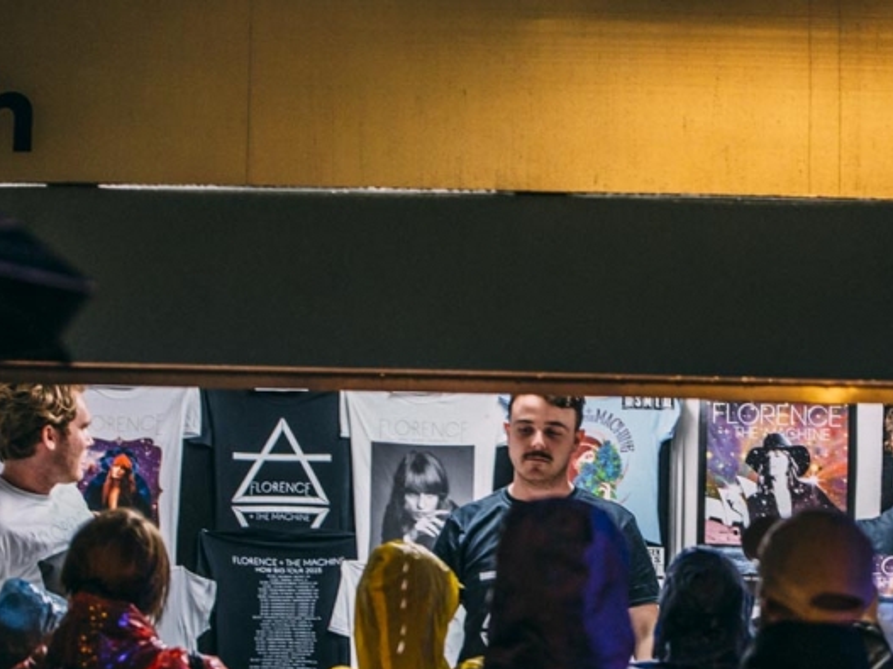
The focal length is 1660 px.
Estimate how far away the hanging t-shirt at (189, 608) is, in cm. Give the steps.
Endpoints: (196, 573), (177, 646)
Actual span: about 31.4 cm
Apparent span = sqrt((196 - 177)^2 + (646 - 573)^2) = 75 px
Distance from the camera = focal length * actual span / apparent span = 1660 * 31.4 / 75 = 695.0 cm
